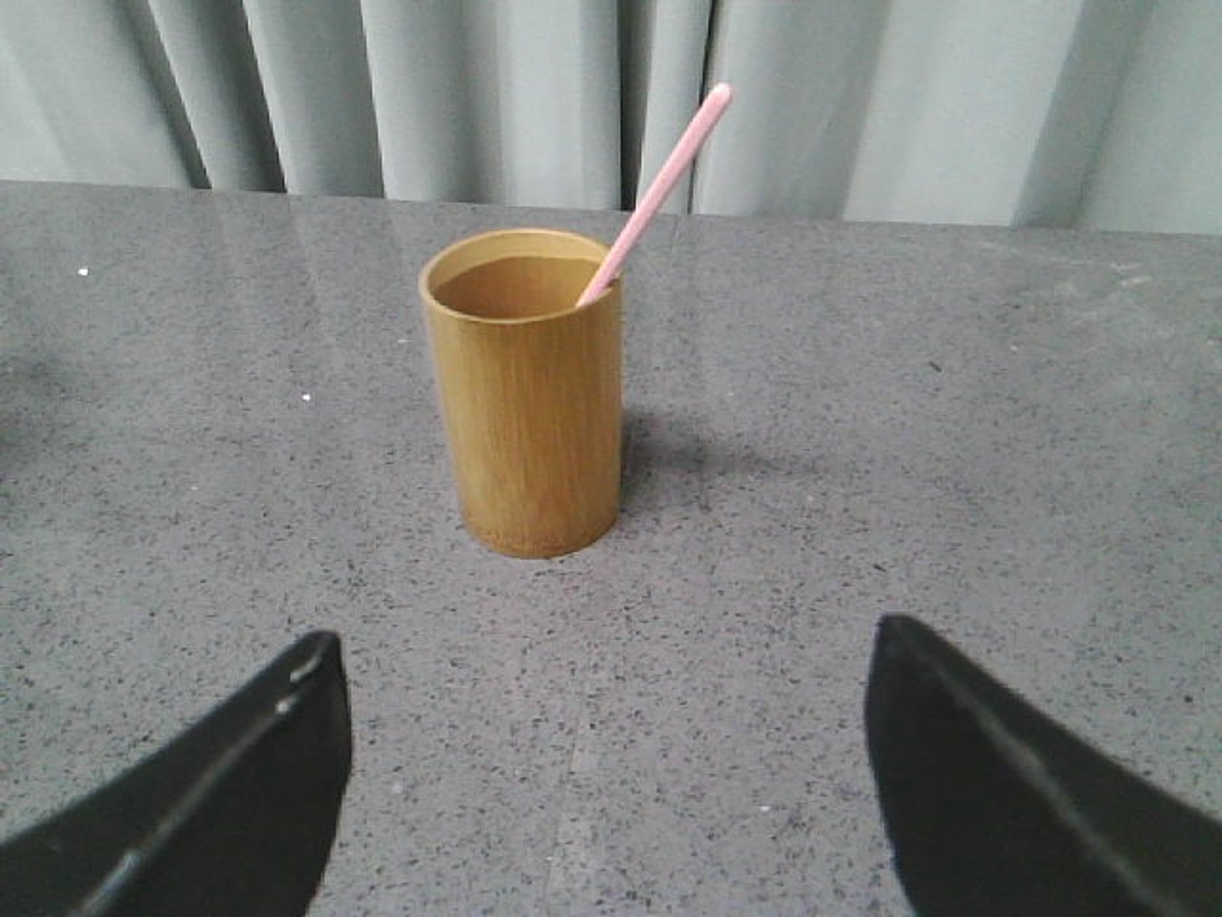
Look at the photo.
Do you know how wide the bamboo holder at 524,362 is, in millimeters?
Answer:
approx. 75mm
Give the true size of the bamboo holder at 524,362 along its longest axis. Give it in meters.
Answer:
approx. 0.146m
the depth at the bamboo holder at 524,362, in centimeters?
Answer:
approx. 36.1cm
